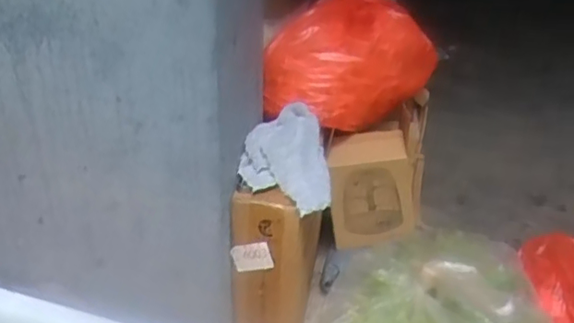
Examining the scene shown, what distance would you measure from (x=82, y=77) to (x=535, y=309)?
32.30 inches

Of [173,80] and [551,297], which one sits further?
[551,297]

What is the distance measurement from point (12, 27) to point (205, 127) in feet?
0.90

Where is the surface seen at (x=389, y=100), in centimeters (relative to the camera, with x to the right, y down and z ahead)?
(21.6, -12.9, 120.9)

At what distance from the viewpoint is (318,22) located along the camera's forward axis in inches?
40.10

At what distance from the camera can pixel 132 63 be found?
70.3 cm

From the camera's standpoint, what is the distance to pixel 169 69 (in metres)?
0.69

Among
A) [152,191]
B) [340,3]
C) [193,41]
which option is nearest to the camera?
[193,41]

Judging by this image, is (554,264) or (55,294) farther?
(554,264)

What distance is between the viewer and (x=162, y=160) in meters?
0.77

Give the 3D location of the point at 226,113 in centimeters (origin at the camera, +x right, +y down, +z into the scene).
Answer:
(-8.5, -6.6, 80.3)

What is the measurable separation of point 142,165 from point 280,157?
19.5 centimetres

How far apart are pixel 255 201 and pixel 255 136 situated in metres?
0.15

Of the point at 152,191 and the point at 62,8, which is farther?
the point at 152,191

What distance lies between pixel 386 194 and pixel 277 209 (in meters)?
0.34

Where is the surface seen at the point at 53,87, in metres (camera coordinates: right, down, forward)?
(-0.306, -0.097, 0.751)

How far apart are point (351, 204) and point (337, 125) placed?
169mm

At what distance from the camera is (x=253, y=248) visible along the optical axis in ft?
2.70

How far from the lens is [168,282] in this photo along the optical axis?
86.5cm

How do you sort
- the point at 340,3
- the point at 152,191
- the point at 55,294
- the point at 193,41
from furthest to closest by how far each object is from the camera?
the point at 340,3
the point at 55,294
the point at 152,191
the point at 193,41

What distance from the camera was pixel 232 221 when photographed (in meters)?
0.82

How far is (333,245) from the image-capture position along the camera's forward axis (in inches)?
43.35

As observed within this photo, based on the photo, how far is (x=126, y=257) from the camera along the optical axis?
85.2 cm
